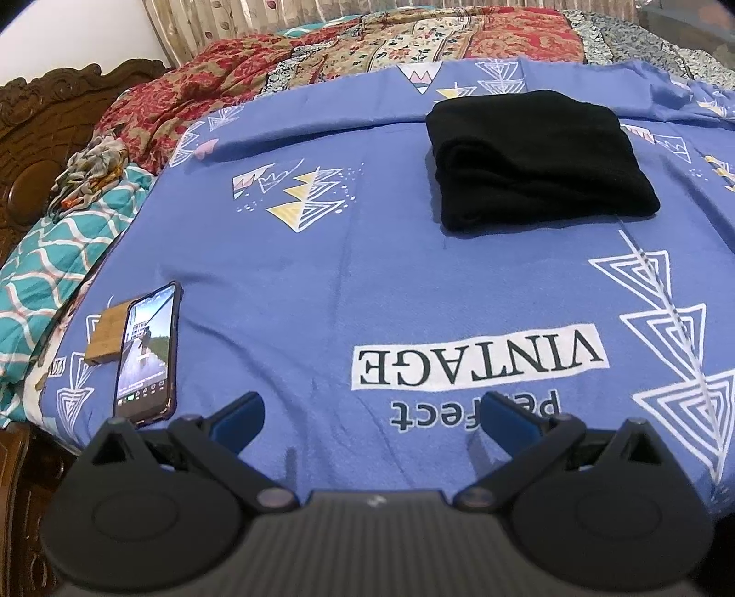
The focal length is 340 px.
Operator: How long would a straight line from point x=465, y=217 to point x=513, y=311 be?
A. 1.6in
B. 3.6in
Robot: B
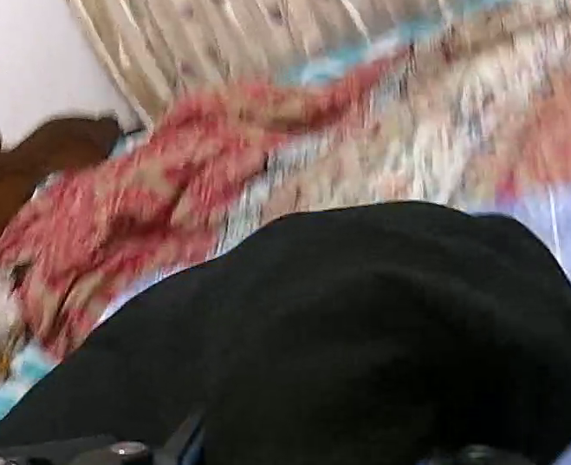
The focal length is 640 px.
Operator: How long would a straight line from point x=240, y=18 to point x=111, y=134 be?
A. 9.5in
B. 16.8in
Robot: B
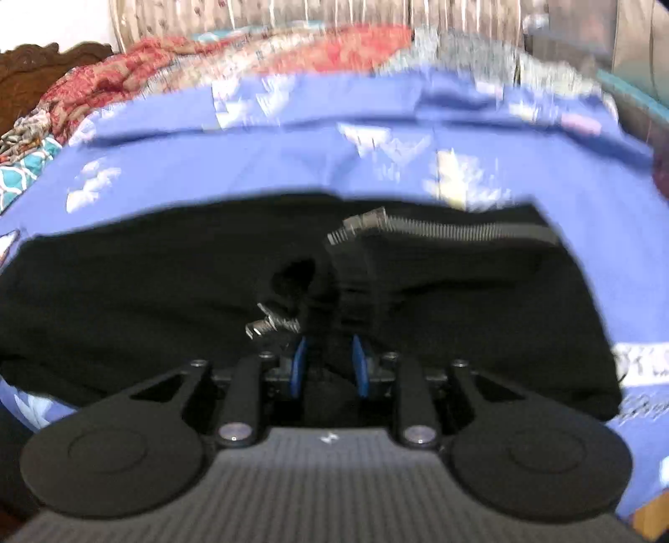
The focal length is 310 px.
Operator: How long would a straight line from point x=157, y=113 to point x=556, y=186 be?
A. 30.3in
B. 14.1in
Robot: A
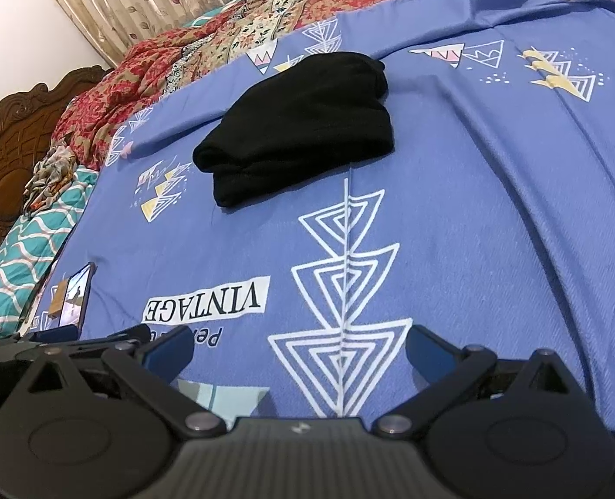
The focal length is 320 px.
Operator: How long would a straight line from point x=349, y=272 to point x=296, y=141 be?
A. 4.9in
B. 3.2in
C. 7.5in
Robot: A
